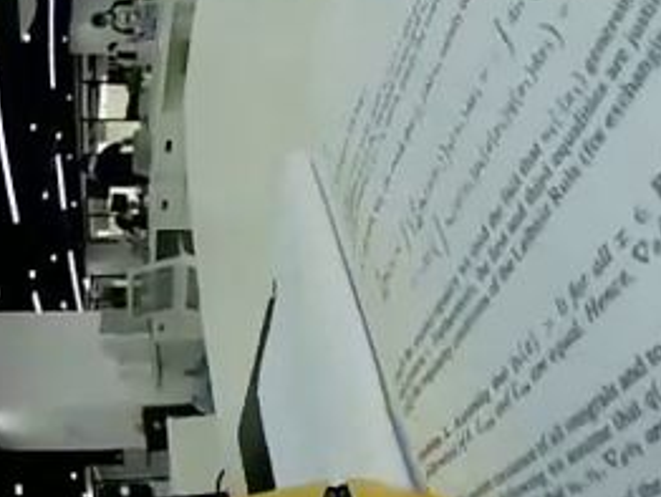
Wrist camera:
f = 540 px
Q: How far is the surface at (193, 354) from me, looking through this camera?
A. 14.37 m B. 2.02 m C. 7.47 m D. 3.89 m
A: D
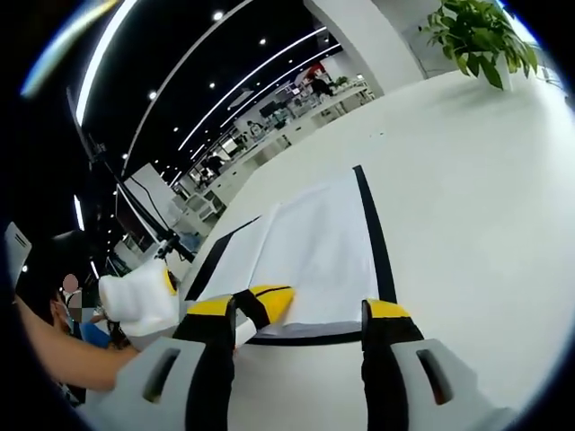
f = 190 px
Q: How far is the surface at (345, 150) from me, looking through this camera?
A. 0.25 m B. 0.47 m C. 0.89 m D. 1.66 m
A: B
